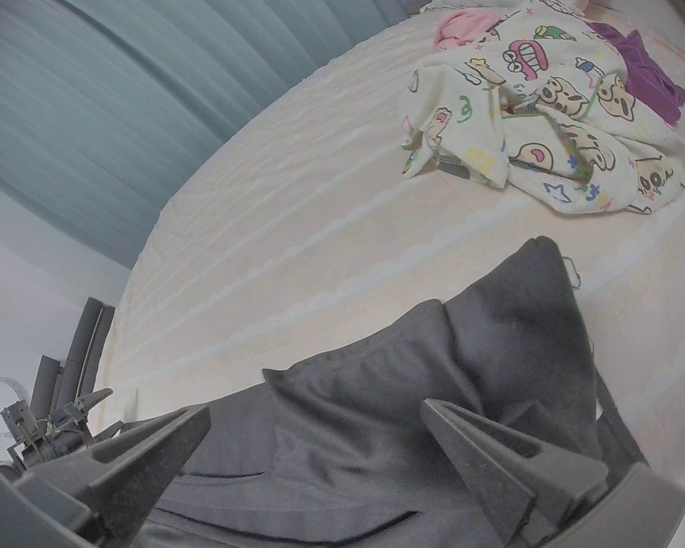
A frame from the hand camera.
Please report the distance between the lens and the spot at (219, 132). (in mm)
1146 mm.

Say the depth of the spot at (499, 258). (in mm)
It's 143 mm away.

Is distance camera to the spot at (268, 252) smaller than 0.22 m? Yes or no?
No.

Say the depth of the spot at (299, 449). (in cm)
Roughly 13.6 cm from the viewpoint.

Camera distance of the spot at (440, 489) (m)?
The depth is 0.088 m.

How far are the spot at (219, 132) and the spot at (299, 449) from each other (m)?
That's roughly 1.562 m.

